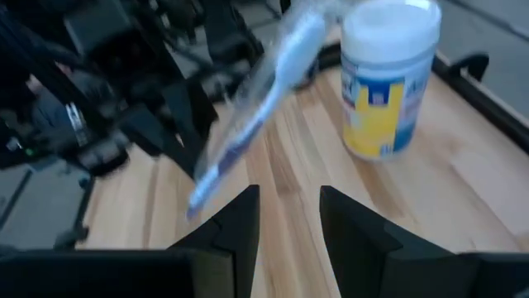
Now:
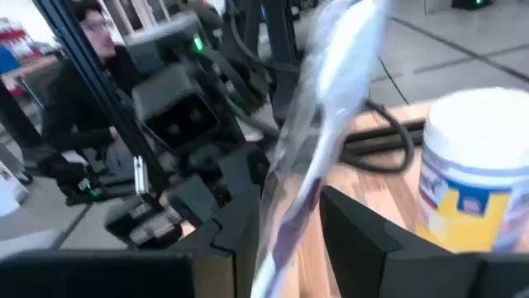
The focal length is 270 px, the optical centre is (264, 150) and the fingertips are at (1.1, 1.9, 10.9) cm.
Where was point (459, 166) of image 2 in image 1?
[368, 64]
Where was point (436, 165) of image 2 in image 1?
[350, 68]
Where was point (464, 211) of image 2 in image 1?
[374, 104]
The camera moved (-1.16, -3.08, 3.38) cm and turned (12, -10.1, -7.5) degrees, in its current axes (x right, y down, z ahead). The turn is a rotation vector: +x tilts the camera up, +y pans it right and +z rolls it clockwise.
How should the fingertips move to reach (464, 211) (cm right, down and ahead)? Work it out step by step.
Same point in image 1: (374, 104)
Lens distortion: small
Corrected for the turn = (374, 104) rotated by (-12, 10.1, 7.5) degrees = (435, 179)
Shift in y = 179 − 211 = -32 px
Pixels from centre = 179 − 150 = 29 px
Depth = (focal length × move down − pixels from centre × move ahead) / shift = (270 × (-3.08) − 29 × 3.38) / (-32) = (-831.6 − 98.02) / (-32) = -929.62 / (-32) = 29.1 cm
Right of the camera ≈ 21.9 cm
Down from the camera ≈ 6.7 cm
Offset = (right, down, depth) − fingertips = (21.9, 6.7, 29.1) − (1.1, 1.9, 10.9) = (20.8, 4.8, 18.2) cm
Would closing now pinch that exact spot? no
